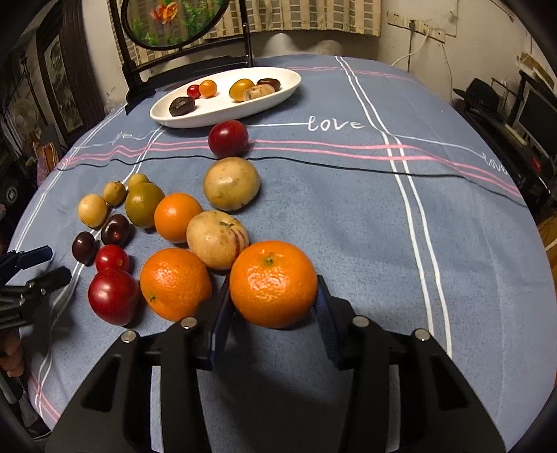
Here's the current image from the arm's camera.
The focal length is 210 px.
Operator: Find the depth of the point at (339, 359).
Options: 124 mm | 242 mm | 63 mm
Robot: 63 mm
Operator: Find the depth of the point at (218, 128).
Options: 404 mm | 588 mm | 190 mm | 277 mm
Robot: 190 mm
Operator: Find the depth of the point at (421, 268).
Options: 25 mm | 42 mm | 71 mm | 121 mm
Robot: 121 mm
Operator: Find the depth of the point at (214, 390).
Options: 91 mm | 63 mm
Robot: 91 mm
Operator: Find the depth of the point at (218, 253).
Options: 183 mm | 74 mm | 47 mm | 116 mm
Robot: 116 mm
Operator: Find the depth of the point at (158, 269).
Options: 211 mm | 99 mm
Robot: 99 mm
